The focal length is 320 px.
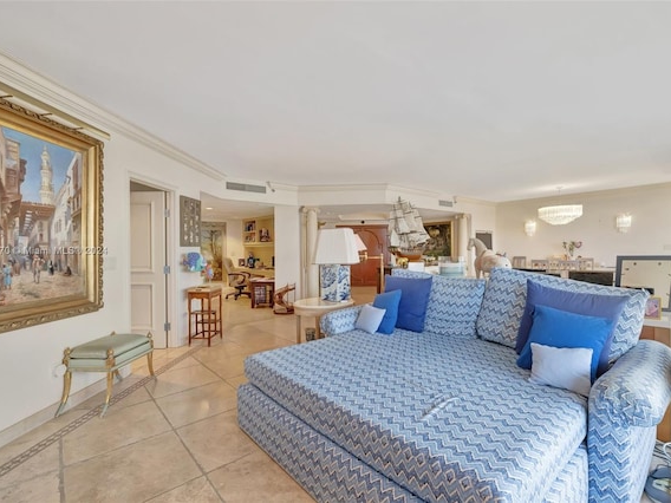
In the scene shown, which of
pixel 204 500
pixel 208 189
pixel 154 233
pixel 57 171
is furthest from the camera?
pixel 208 189

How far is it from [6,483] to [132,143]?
9.36 ft

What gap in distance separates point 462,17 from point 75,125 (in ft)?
9.68

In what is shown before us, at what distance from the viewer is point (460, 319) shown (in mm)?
2635

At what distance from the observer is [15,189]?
2.18 metres

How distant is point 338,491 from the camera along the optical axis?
4.87 ft

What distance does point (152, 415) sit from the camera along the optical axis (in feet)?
8.13

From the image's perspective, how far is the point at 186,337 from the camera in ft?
14.4

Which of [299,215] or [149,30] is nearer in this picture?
[149,30]

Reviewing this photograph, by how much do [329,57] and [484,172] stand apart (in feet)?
13.5

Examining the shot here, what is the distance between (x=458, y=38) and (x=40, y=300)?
132 inches

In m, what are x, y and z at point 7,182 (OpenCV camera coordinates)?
(-2.19, -0.46, 2.13)

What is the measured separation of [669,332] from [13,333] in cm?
443

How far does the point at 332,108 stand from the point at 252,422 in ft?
8.30

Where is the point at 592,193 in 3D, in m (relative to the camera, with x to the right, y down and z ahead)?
(5.96, -1.36, 7.45)

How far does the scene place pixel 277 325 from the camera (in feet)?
17.7

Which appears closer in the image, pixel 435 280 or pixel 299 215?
pixel 435 280

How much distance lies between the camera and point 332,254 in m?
3.39

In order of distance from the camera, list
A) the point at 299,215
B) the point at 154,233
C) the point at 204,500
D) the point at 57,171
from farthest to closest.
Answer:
the point at 299,215, the point at 154,233, the point at 57,171, the point at 204,500

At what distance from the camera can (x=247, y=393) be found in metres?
2.17

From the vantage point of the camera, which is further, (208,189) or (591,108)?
(208,189)

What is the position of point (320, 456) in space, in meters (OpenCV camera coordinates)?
(-0.07, 1.01, 1.58)

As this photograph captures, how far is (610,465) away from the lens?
141 cm
